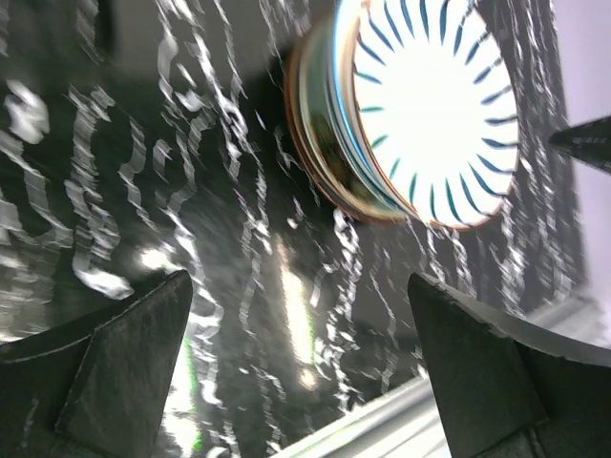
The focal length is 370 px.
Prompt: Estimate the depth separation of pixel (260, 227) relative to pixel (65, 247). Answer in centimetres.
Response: 8.0 cm

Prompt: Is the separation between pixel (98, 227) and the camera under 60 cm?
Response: yes

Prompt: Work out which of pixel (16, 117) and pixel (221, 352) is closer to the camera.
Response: pixel (16, 117)

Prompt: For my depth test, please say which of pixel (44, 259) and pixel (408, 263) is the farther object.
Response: pixel (408, 263)

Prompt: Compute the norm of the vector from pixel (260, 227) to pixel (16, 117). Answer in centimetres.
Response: 18.2 cm

